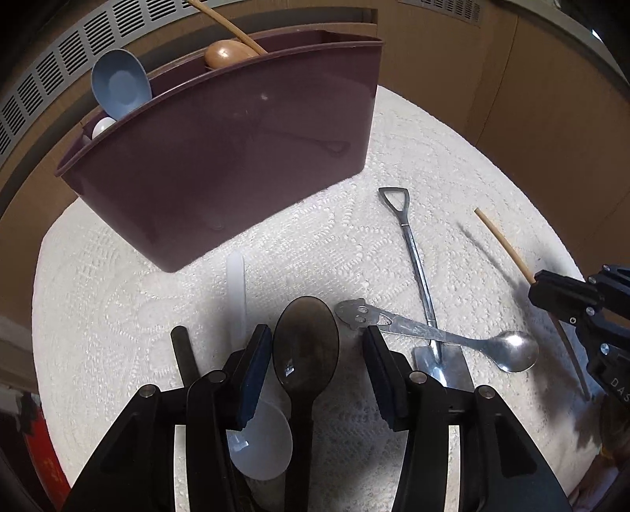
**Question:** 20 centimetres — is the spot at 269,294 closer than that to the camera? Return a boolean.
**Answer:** true

